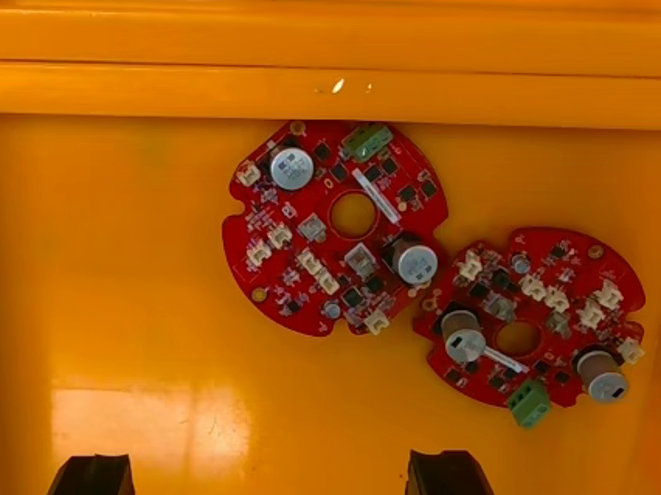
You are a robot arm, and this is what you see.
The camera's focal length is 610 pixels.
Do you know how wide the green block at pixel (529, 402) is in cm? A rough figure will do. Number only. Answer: 2
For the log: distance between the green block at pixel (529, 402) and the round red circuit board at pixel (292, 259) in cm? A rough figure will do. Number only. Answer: 12
